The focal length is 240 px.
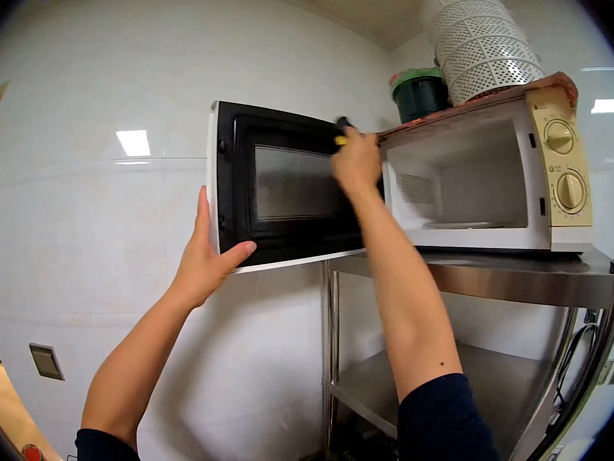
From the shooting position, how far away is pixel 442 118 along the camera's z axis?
0.349 meters

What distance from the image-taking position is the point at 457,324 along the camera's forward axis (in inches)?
23.82

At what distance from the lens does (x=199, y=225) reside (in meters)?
0.281

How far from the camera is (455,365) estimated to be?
186 mm

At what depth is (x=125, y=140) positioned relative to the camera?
108.3 centimetres

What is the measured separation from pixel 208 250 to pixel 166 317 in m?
0.097

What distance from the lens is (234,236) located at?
301 millimetres

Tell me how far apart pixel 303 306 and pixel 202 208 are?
14.63 inches

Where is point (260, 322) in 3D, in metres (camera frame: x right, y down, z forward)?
(-0.104, 0.209, 0.501)

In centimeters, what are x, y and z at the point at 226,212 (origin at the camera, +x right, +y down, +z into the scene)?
(-10.6, -2.3, 29.7)

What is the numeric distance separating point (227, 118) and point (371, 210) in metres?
0.235

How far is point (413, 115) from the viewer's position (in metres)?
0.411

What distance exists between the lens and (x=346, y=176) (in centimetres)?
34.2

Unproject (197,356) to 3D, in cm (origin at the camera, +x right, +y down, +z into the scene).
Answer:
(-23.7, 27.4, 42.1)

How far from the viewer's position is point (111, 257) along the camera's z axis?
322 mm
